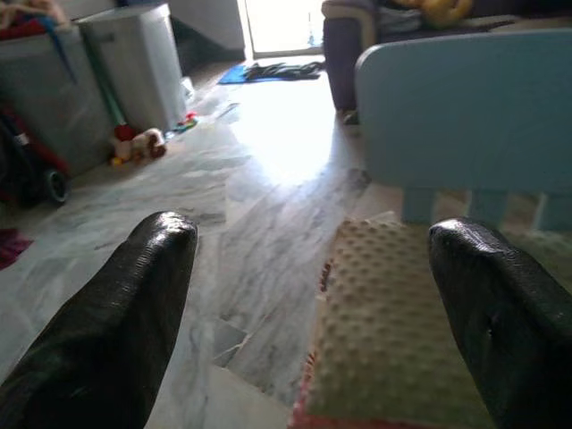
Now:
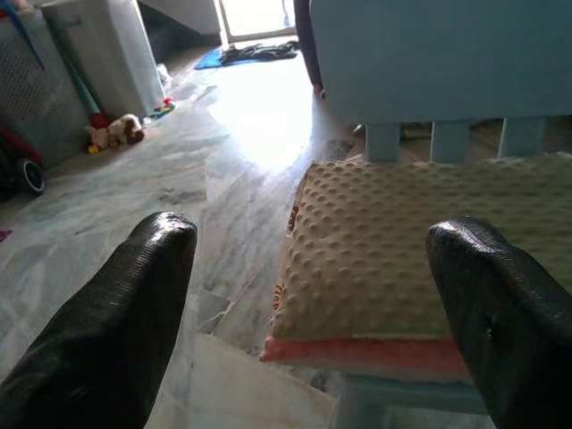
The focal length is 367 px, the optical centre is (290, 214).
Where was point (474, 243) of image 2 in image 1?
on the gripper
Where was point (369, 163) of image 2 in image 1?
[403, 225]
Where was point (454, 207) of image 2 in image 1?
hidden
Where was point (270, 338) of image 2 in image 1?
[299, 406]
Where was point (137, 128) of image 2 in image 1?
[159, 142]
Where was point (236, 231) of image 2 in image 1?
[254, 259]
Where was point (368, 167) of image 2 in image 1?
[403, 230]
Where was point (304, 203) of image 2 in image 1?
[337, 264]
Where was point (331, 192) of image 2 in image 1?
[365, 256]
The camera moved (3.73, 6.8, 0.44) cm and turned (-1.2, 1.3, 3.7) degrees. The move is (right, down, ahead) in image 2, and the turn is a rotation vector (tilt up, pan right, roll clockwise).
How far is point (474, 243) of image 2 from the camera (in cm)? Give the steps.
Match in image 1: it moves with the camera, so can't triangulate
Depth by eye ≈ 8.0 cm
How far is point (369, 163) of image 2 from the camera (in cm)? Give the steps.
Match in image 1: (403, 225)
Lens distortion: small
Without the rotation = (403, 225) rotated by (1.2, -1.3, -3.7) degrees = (394, 210)
Disparity in y = 210 - 163 = 47 px
Pixels from centre = 210 - 214 = -4 px
Depth = (focal length · move down - pixels from centre · move ahead) / disparity = (367 · 6.8 - (-4) · 0.44) / 47 = (2495.6 - (-1.76)) / 47 = 2497.36 / 47 = 53.1 cm
